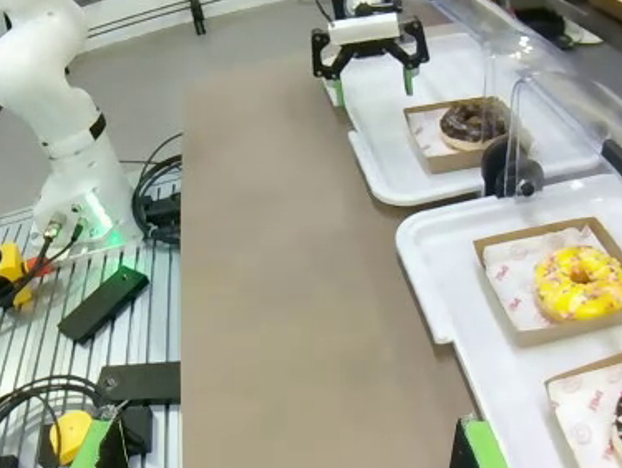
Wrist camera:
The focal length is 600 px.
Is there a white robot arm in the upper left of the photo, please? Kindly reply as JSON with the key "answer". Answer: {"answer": "yes"}
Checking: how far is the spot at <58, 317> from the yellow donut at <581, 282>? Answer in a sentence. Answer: Measured point to point, the spot at <58, 317> and the yellow donut at <581, 282> are 74.2 centimeters apart.
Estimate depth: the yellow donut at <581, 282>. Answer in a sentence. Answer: From where the picture was taken, the yellow donut at <581, 282> is about 53.1 centimeters away.
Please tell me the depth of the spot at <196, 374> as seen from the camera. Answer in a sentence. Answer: In this image, the depth of the spot at <196, 374> is roughly 56.7 centimeters.
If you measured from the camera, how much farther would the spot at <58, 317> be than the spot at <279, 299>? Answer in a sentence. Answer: The camera's distance to the spot at <58, 317> is greater than its distance to the spot at <279, 299> by 25.0 centimeters.
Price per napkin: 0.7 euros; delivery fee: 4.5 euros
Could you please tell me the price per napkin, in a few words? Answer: 0.7 euros per napkin
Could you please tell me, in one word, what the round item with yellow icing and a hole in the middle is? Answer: Donut
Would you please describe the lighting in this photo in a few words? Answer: Bright indoor lighting
